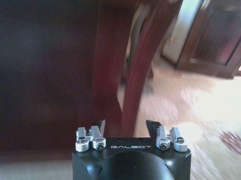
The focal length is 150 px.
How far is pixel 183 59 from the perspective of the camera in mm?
1792

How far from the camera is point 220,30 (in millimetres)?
1608

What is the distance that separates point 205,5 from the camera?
147.3 cm

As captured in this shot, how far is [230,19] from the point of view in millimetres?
1534

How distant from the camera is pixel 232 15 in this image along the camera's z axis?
4.966 ft

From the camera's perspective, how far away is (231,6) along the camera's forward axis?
1.466 metres

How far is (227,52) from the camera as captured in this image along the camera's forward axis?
1789 millimetres

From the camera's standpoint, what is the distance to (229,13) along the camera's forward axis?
1502 mm
